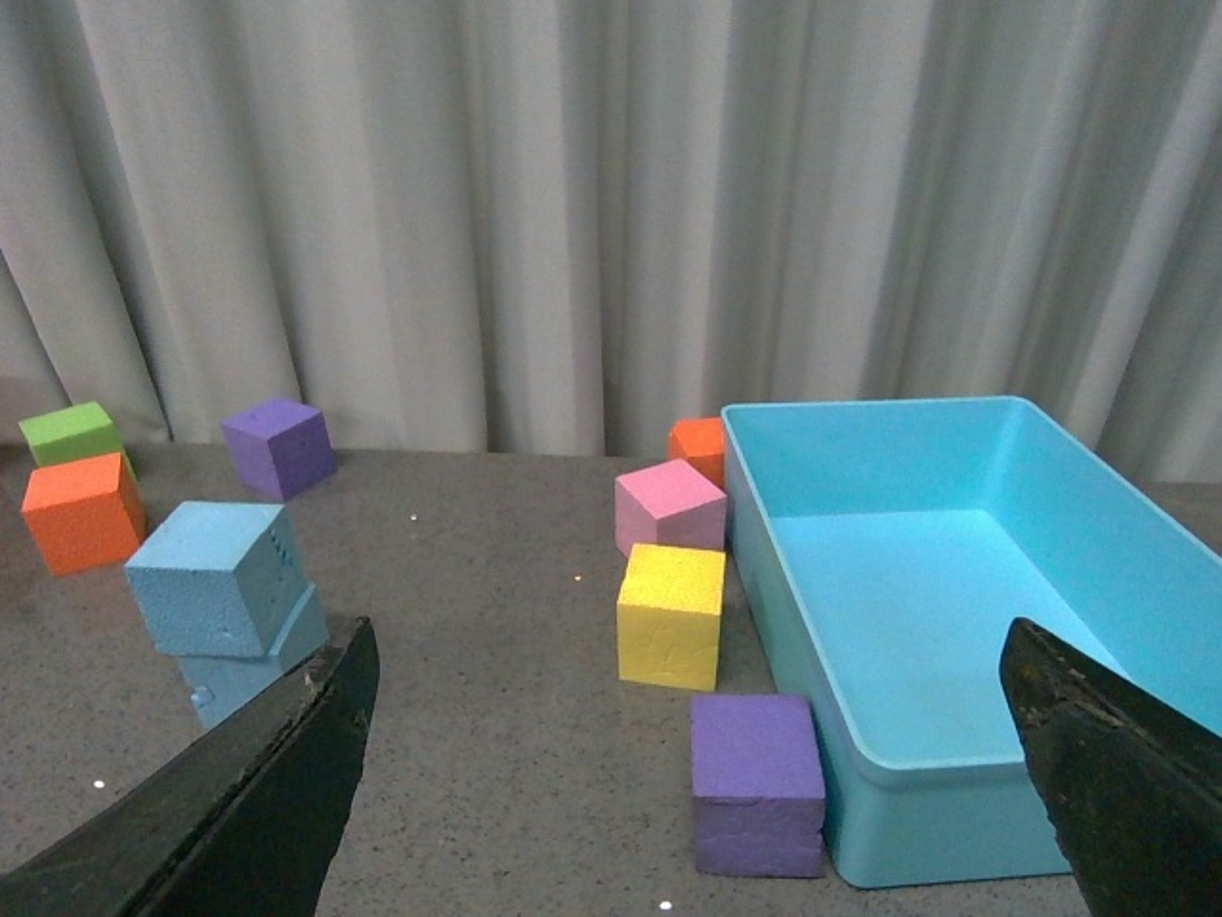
To grasp the yellow cube near (x=669, y=610), the gripper must open about 0.058 m.
The span of the yellow cube near (x=669, y=610) along its longest direction is 0.082 m.
The estimated width of the nicked block near (x=281, y=453) is 0.084 m.
The actual distance between the turquoise bin near (x=902, y=526) and the nicked block near (x=281, y=453) is close to 0.506 m.
